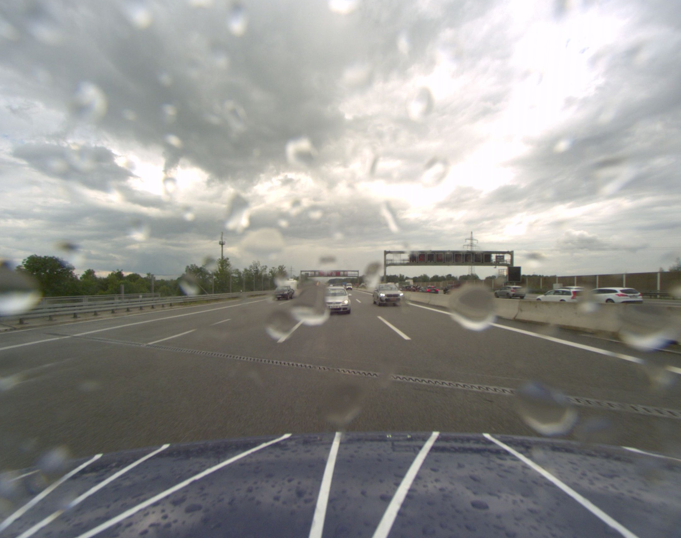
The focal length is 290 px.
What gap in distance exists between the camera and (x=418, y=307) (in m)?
18.1

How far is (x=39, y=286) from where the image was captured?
57590 millimetres

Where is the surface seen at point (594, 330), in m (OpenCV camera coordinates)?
(7.08, 1.72, 7.92)

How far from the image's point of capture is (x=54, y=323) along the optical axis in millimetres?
14232

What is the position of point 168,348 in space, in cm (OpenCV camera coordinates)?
(-485, 224, 796)

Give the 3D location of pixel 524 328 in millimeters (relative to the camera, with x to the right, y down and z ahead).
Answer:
(6209, 2009, 9566)

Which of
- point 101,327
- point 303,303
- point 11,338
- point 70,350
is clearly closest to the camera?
point 70,350

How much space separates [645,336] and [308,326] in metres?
9.74

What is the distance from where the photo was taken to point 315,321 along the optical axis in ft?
42.9

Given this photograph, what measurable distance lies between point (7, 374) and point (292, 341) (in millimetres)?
6033

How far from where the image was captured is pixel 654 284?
32.4 meters

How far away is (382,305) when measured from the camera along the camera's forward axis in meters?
21.1

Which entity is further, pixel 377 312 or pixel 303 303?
pixel 303 303

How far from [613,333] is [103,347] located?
14.1 m

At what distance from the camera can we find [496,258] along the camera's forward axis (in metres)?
57.5

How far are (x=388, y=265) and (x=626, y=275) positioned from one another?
3376 cm

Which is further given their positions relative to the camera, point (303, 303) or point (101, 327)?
point (303, 303)

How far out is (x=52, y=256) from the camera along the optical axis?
5995cm

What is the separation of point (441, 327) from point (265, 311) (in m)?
12.5

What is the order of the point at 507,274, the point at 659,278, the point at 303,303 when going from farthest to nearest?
the point at 507,274, the point at 659,278, the point at 303,303

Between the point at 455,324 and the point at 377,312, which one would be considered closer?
the point at 455,324

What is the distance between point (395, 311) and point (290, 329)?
732cm

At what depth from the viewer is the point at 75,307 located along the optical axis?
1582 centimetres
